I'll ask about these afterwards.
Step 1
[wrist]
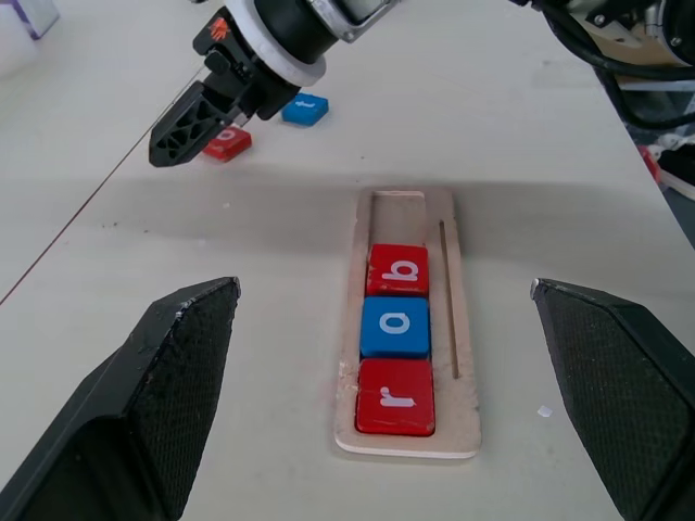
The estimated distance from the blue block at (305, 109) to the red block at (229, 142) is 7.2 centimeters.
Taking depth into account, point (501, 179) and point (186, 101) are 20.6 centimeters apart.
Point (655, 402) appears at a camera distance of 6.4 centimeters.
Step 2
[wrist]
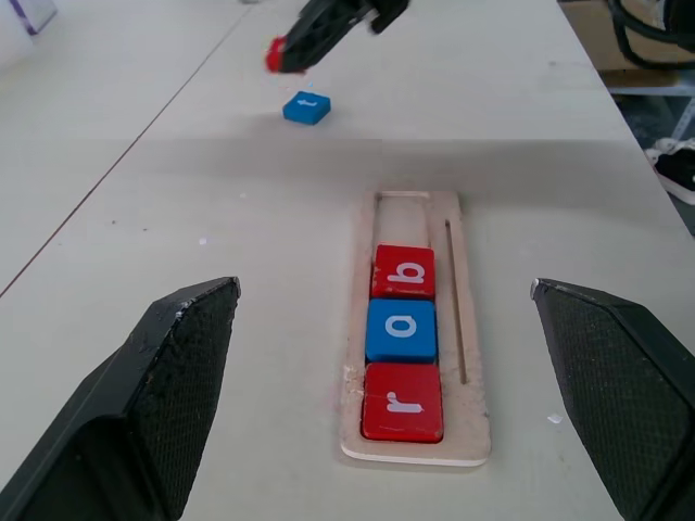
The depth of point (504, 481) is 15.8 centimeters.
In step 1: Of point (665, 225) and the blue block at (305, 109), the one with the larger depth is the blue block at (305, 109).
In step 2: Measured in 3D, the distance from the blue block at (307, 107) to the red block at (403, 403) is 25.6 centimeters.
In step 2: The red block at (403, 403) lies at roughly 17.2 centimeters from the camera.
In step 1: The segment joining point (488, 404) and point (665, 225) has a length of 17.1 centimeters.
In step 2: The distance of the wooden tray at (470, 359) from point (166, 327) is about 14.9 centimeters.
